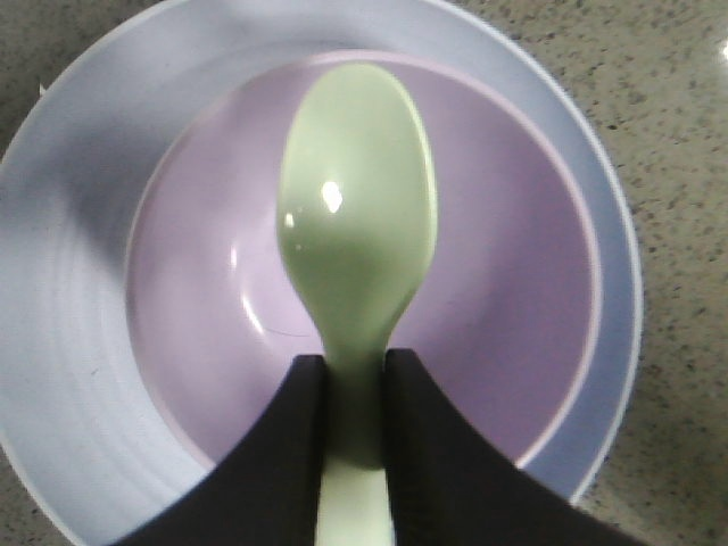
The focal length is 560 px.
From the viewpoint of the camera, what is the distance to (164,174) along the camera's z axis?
15.6 cm

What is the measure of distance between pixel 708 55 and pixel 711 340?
0.364 feet

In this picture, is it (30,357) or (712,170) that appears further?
(712,170)

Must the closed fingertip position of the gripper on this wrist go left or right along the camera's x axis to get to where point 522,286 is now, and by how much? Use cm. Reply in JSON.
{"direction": "right", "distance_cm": 5.5}

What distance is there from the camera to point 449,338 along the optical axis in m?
0.198

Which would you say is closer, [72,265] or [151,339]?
[151,339]

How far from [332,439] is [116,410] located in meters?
0.122

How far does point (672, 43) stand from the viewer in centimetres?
21.8

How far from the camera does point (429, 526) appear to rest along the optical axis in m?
0.066

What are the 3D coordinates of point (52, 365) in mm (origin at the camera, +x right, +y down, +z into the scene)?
(-104, 41, 196)

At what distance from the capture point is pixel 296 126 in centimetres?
11.9

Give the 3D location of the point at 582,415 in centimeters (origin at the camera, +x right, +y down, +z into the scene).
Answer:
(8.1, 5.9, 20.1)

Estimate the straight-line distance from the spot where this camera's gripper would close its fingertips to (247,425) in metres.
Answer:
0.064

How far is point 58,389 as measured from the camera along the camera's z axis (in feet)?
0.644

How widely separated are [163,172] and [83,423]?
4.01 inches

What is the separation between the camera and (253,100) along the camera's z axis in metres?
0.163

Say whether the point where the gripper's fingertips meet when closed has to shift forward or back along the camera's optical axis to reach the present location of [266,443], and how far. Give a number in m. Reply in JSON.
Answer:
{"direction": "back", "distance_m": 0.039}

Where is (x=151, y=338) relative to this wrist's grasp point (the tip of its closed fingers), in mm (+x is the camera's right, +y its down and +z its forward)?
(-56, -5, 35)

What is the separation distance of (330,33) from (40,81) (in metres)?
0.108

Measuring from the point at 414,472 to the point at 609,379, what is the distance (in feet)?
0.483

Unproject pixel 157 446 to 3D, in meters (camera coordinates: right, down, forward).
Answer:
(-0.070, 0.071, 0.203)

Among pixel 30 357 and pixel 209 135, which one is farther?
pixel 30 357

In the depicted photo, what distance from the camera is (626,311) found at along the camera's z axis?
0.657ft

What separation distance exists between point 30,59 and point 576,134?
0.199 m

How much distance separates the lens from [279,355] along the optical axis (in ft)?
0.666

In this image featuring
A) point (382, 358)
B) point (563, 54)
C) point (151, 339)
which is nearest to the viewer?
point (382, 358)

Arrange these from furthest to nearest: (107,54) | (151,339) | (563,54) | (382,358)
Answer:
(563,54) → (107,54) → (151,339) → (382,358)
